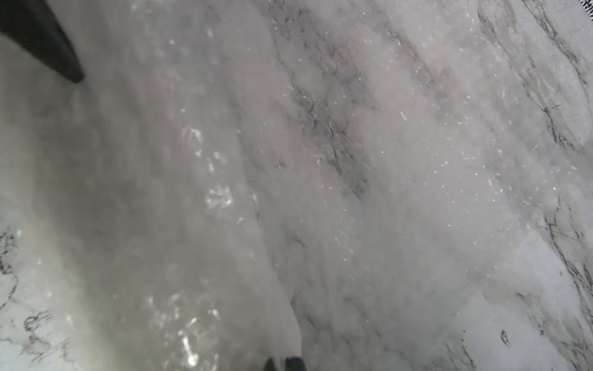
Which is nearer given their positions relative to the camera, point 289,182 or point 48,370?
point 48,370

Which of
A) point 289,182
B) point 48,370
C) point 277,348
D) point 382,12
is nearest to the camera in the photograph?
point 48,370

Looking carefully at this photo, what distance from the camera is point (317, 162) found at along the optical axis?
0.193m

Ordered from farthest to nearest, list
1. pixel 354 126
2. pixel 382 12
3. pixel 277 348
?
pixel 382 12 > pixel 354 126 > pixel 277 348

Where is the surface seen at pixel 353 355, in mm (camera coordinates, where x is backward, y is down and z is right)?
(-173, 78, 28)

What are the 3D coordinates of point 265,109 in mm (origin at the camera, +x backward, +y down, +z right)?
(-189, -39, -17)

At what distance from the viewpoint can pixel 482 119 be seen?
25.2 centimetres

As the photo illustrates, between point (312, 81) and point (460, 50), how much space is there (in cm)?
13.1

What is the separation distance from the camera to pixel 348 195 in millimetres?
195

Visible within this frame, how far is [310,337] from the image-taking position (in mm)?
167

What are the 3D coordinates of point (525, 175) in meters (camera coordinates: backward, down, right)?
(-0.254, -0.007, 0.163)

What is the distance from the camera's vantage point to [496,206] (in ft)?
0.772

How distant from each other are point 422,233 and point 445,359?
0.208ft

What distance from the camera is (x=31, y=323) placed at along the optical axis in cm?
12.8

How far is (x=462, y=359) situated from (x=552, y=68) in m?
0.244

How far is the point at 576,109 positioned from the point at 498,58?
86 mm

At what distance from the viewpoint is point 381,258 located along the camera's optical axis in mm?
193

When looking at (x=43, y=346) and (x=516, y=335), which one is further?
(x=516, y=335)

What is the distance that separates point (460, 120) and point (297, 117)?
0.402 feet

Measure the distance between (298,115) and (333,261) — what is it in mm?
77

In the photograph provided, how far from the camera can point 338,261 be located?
0.599ft

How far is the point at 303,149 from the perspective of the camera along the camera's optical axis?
192 millimetres
